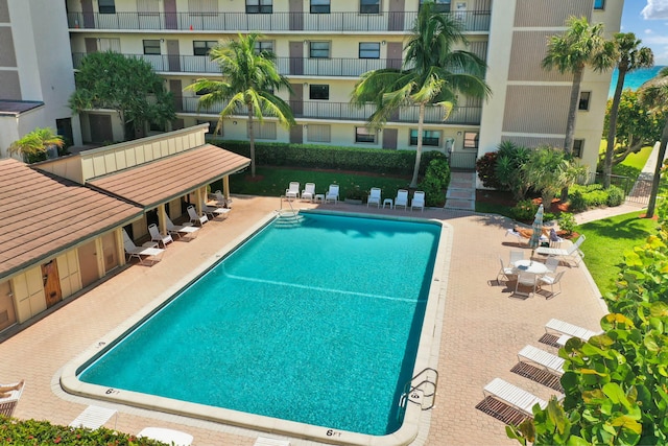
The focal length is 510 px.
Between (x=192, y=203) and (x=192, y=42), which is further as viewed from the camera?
(x=192, y=42)

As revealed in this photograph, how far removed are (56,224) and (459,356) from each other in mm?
12670

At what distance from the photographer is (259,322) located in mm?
15664

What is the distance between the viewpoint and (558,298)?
17.0 metres

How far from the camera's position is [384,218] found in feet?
85.6

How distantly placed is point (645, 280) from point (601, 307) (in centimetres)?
1032

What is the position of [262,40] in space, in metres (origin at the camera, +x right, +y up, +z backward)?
(-4.87, 12.44, -34.91)

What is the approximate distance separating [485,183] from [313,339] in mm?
17302

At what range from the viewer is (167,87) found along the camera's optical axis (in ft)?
121

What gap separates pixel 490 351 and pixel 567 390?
9.02 metres

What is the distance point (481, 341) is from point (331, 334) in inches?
167

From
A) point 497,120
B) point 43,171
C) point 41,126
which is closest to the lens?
point 43,171

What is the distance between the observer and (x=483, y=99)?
27.6 metres

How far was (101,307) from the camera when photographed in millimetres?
15938

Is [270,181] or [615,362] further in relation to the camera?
[270,181]

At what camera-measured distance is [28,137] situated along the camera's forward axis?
1094 inches

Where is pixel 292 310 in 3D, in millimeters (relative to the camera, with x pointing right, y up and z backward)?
(-1318, -2804, -16391)

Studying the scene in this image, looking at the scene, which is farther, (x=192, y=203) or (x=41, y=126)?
(x=41, y=126)

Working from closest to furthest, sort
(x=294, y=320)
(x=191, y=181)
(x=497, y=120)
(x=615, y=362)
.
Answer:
(x=615, y=362)
(x=294, y=320)
(x=191, y=181)
(x=497, y=120)

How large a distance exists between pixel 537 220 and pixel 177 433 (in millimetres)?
15755

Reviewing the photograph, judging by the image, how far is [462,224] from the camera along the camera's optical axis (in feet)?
82.0

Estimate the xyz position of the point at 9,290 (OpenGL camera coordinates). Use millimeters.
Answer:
(-9040, -1893, -14297)

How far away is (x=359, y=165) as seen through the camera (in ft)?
108
